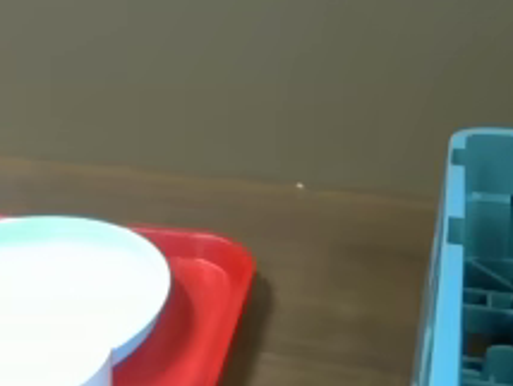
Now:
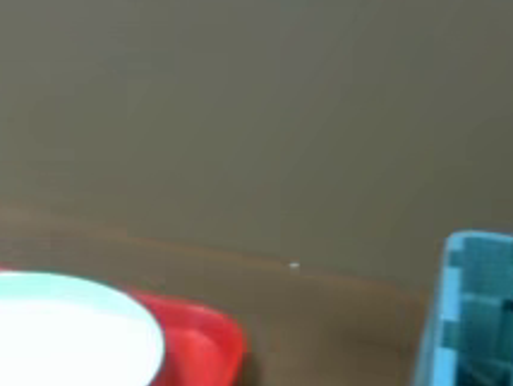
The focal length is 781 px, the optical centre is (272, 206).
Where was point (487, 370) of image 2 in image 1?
[502, 268]
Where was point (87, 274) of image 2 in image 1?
[89, 214]
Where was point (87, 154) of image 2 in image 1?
[78, 94]
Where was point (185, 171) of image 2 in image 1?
[179, 101]
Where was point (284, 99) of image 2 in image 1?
[271, 15]
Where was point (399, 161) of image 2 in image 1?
[396, 68]
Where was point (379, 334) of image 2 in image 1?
[391, 245]
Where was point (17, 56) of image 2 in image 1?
out of view
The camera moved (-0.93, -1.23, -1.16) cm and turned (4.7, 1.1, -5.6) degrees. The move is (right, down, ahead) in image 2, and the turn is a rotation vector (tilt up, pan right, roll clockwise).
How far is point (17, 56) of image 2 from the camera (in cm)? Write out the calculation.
Same point in image 1: out of view, so can't triangulate
Depth ≈ 66.4 cm
